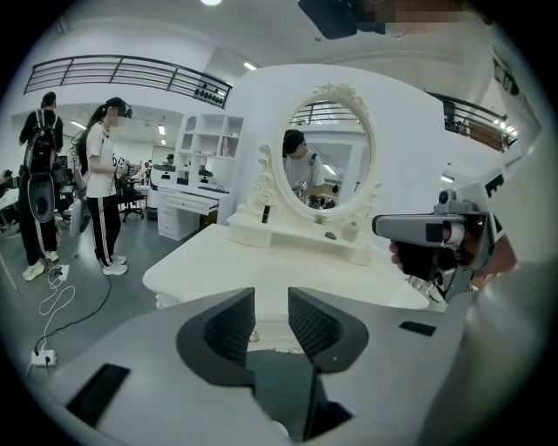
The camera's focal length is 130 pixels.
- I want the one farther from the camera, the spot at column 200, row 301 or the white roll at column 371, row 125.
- white roll not found
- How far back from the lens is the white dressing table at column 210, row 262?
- approximately 0.362 meters
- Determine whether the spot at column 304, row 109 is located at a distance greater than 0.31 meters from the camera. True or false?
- true
